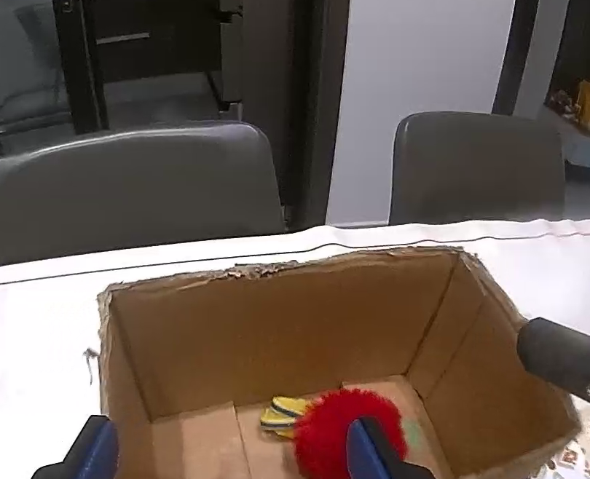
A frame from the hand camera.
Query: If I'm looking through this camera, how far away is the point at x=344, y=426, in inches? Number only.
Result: 10.4
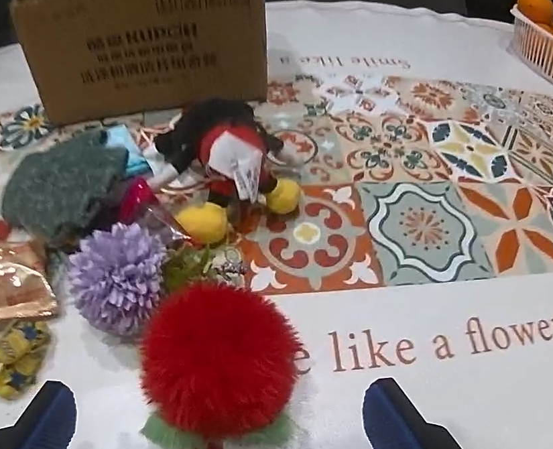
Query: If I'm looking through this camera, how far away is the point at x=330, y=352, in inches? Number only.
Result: 9.3
